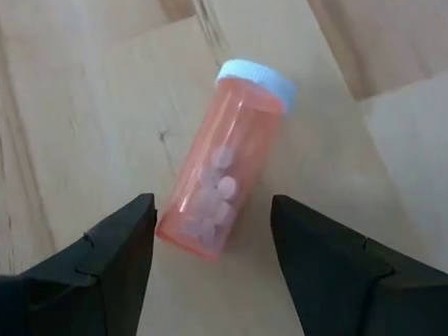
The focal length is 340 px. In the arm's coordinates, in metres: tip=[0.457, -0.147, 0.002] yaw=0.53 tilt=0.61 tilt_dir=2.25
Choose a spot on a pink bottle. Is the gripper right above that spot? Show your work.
Pink bottle: pixel (254, 96)
Spot straight below the gripper: (220, 211)
Gap right in the picture ≈ 0.013 m
Gap up in the picture ≈ 0.039 m
Picture right, in the arm's axes = (cos(yaw), sin(yaw)) = (cos(0.53), sin(0.53)) = (0.863, 0.506)
Picture up, in the arm's axes = (-sin(yaw), cos(yaw)) = (-0.506, 0.863)
Move = gap right * picture right + gap up * picture up = 0.013 * (0.863, 0.506) + 0.039 * (-0.506, 0.863) = (-0.009, 0.040) m
New position = tip + move = (0.457, -0.147) + (-0.009, 0.040) = (0.448, -0.107) m
Length of the move = sqrt((-0.009)^2 + 0.040^2) = 0.041 m
Lined up (within 0.02 m)? 0.041 >= 0.02, so no
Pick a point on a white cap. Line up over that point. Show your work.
White cap: pixel (238, 68)
Spot straight below the gripper: (220, 211)
Gap right in the picture ≈ 0.008 m
Gap up in the picture ≈ 0.045 m
Picture right, in the arm's axes = (cos(yaw), sin(yaw)) = (cos(0.53), sin(0.53)) = (0.863, 0.506)
Picture up, in the arm's axes = (-sin(yaw), cos(yaw)) = (-0.506, 0.863)
Move = gap right * picture right + gap up * picture up = 0.008 * (0.863, 0.506) + 0.045 * (-0.506, 0.863) = (-0.016, 0.043) m
New position = tip + move = (0.457, -0.147) + (-0.016, 0.043) = (0.441, -0.104) m
Length of the move = sqrt((-0.016)^2 + 0.043^2) = 0.046 m
Lined up already (within 0.02 m)? 0.046 >= 0.02, so no
